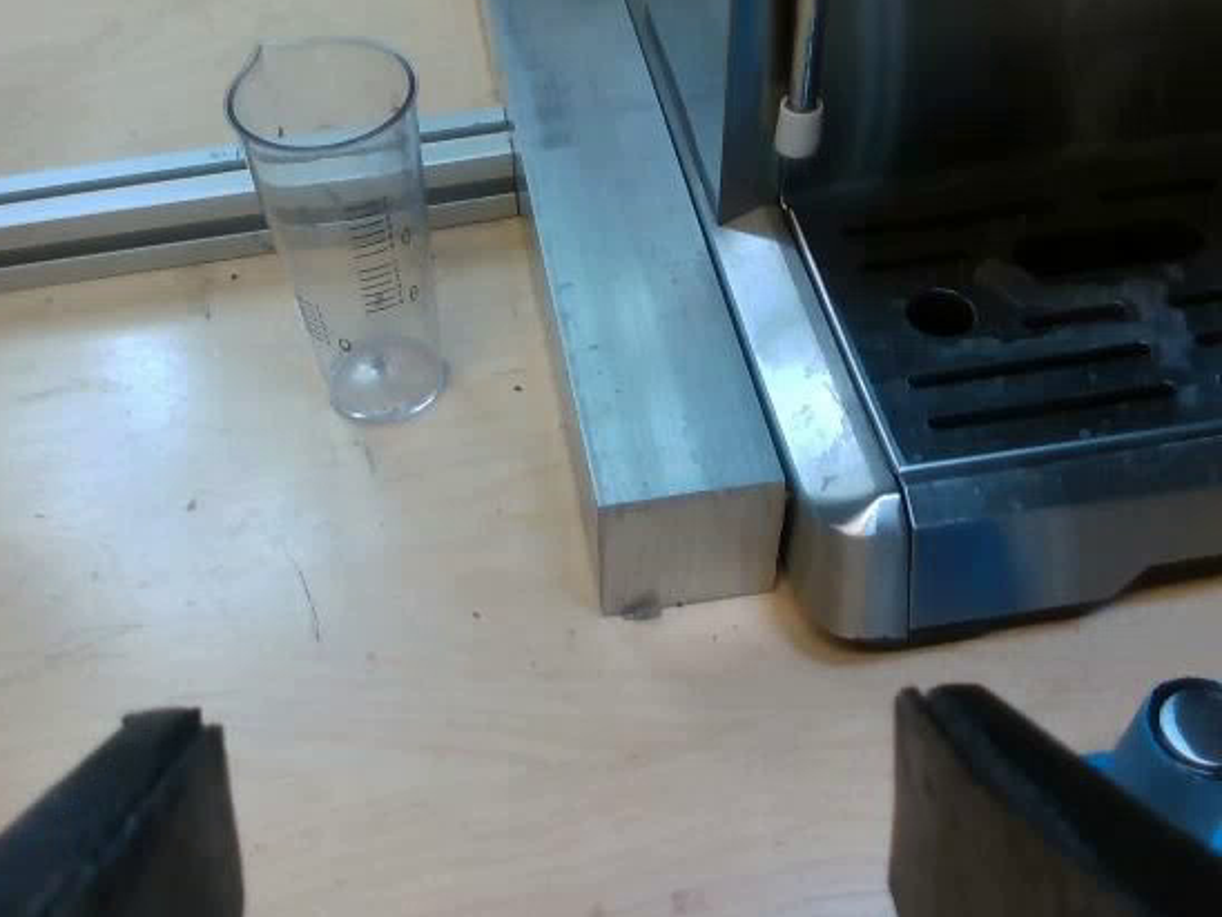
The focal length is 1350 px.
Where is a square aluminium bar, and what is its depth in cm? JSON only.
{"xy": [632, 353], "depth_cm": 38.8}
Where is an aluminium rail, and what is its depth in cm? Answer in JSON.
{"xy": [63, 219], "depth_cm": 48.1}
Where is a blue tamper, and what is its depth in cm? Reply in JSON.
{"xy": [1174, 737], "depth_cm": 28.2}
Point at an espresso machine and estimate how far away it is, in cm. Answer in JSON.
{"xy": [1000, 264], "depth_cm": 39.3}
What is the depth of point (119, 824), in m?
0.094
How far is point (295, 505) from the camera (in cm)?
42.9
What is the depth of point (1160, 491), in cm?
34.5
